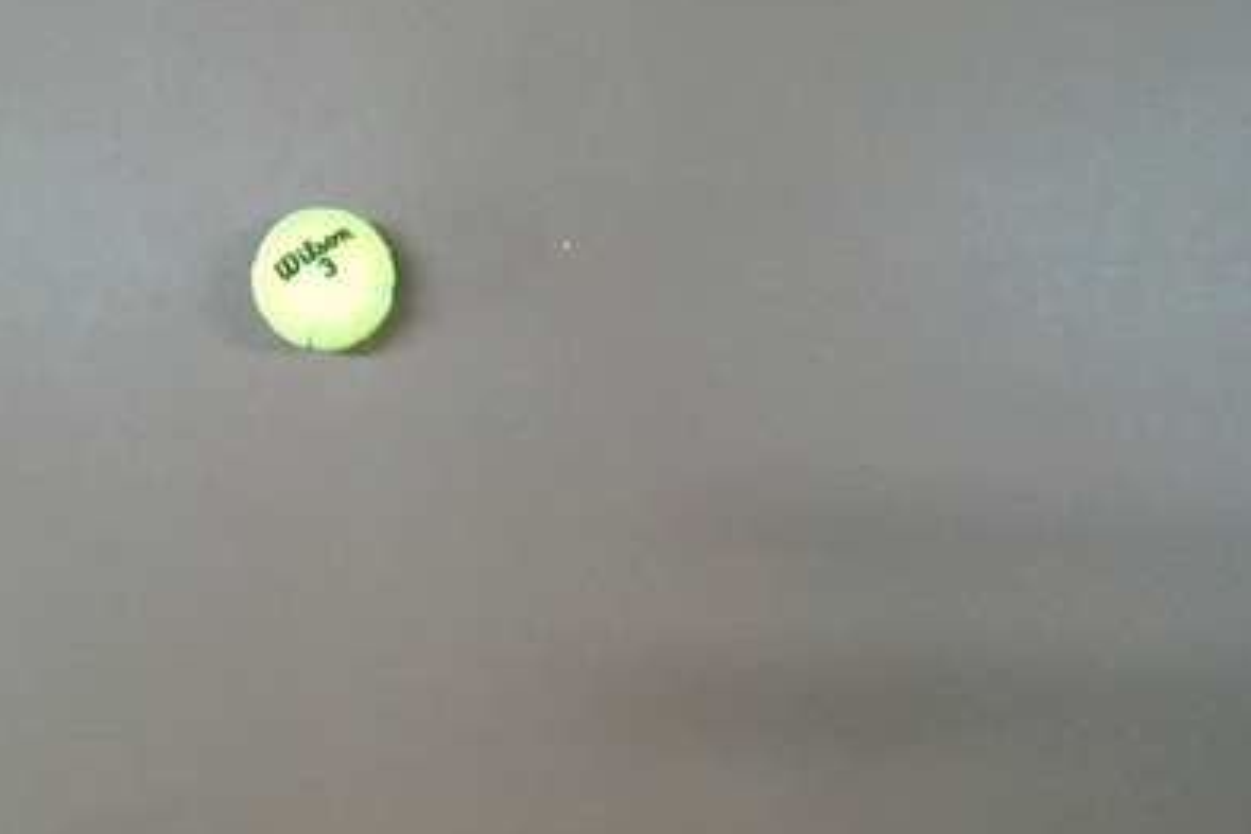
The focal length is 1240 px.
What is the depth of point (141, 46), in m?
0.630
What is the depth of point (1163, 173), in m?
0.626
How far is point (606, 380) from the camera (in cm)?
64.6
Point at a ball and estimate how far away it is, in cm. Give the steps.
Position in the image: (319, 265)
Edges: (253, 278), (393, 278)
Span in pixels = 393 - 253 = 140 px
Physical span ≈ 6.7 cm
Distance = focal length × physical span / span in pixels = 1240 × 6.7 / 140 = 59.3 cm
